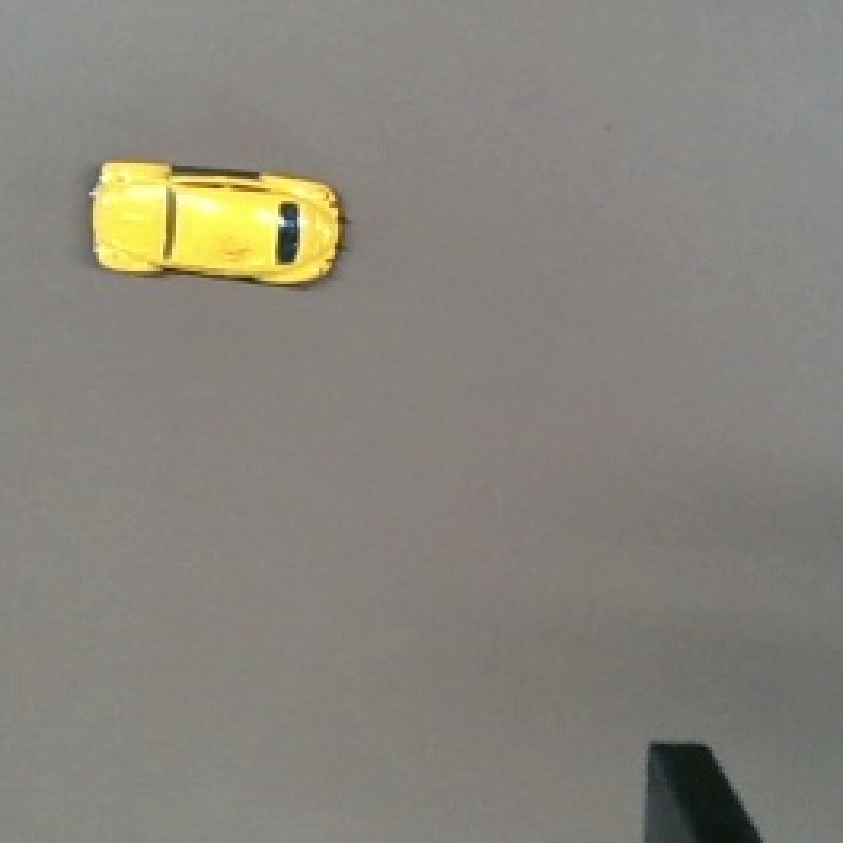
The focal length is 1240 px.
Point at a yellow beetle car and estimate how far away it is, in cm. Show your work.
Location: (234, 225)
Edges: (95, 215), (340, 231)
Size in pixels = √((340 − 95)² + (231 − 215)²) = 246 px
True size ≈ 10.4 cm
Distance = focal length × true size / size in pixels = 1240 × 10.4 / 246 = 52.4 cm
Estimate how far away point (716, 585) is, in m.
0.570
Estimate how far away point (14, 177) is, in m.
0.547
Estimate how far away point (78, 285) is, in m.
0.554
